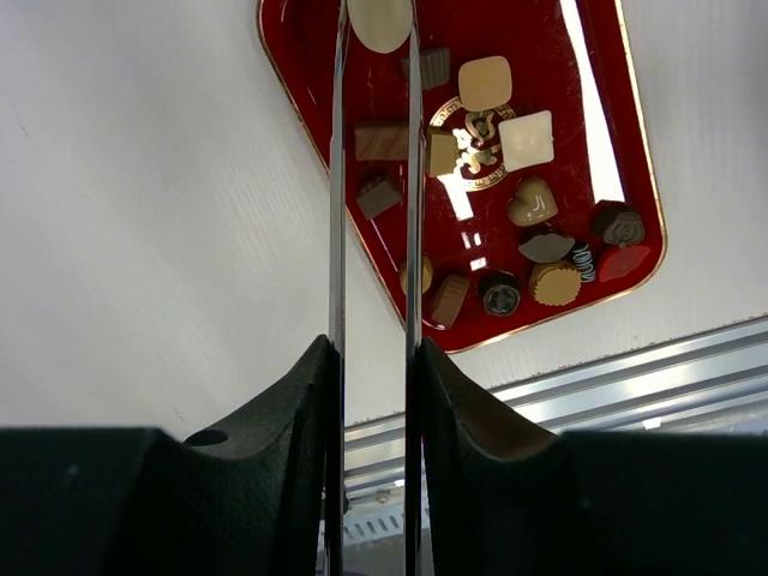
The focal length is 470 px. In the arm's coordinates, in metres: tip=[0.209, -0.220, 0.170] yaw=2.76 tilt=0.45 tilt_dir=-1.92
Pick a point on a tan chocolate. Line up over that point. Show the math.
Tan chocolate: pixel (451, 293)
Going straight down, the gripper lands at: (381, 217)
Error right in the image ≈ 0.044 m
Error up in the image ≈ -0.044 m
Image right, in the arm's axes = (cos(yaw), sin(yaw)) = (cos(2.76), sin(2.76)) = (-0.928, 0.372)
Image up, in the arm's axes = (-sin(yaw), cos(yaw)) = (-0.372, -0.928)
Move = error right · image right + error up · image up = 0.044 · (-0.928, 0.372) + (-0.044) · (-0.372, -0.928) = (-0.024, 0.057) m
Target = tip + move = (0.209, -0.220) + (-0.024, 0.057) = (0.185, -0.163) m
Length of the move = √((-0.024)² + 0.057²) = 0.062 m
Lined up already (within 0.02 m)? 0.062 ≥ 0.02, so no
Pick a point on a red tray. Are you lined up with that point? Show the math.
Red tray: pixel (523, 30)
Going straight down, the gripper lands at: (381, 217)
Error right in the image ≈ 0.075 m
Error up in the image ≈ 0.101 m
Image right, in the arm's axes = (cos(yaw), sin(yaw)) = (cos(2.76), sin(2.76)) = (-0.928, 0.372)
Image up, in the arm's axes = (-sin(yaw), cos(yaw)) = (-0.372, -0.928)
Move = error right · image right + error up · image up = 0.075 · (-0.928, 0.372) + 0.101 · (-0.372, -0.928) = (-0.107, -0.066) m
Target = tip + move = (0.209, -0.220) + (-0.107, -0.066) = (0.102, -0.286) m
Length of the move = √((-0.107)² + (-0.066)²) = 0.126 m
Lined up (within 0.02 m)? 0.126 ≥ 0.02, so no
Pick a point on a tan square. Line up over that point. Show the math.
Tan square: pixel (486, 77)
Going straight down, the gripper lands at: (381, 217)
Error right in the image ≈ 0.055 m
Error up in the image ≈ 0.078 m
Image right, in the arm's axes = (cos(yaw), sin(yaw)) = (cos(2.76), sin(2.76)) = (-0.928, 0.372)
Image up, in the arm's axes = (-sin(yaw), cos(yaw)) = (-0.372, -0.928)
Move = error right · image right + error up · image up = 0.055 · (-0.928, 0.372) + 0.078 · (-0.372, -0.928) = (-0.080, -0.052) m
Target = tip + move = (0.209, -0.220) + (-0.080, -0.052) = (0.129, -0.272) m
Length of the move = √((-0.080)² + (-0.052)²) = 0.095 m
Lined up already (within 0.02 m)? 0.095 ≥ 0.02, so no
